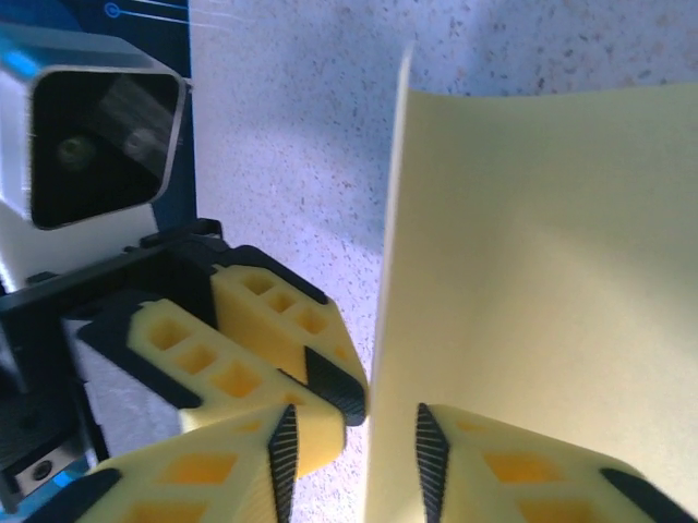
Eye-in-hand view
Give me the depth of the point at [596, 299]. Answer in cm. That's 12.0 centimeters.
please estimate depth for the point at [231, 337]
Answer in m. Roughly 0.139 meters from the viewpoint.
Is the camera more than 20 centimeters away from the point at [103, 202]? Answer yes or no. no
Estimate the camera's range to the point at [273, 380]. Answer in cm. The camera is 10.9 centimeters from the point at [273, 380].
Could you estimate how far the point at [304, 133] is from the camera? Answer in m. Its depth is about 0.281 meters.
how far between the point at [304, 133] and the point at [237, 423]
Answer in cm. About 23.4 centimeters apart.
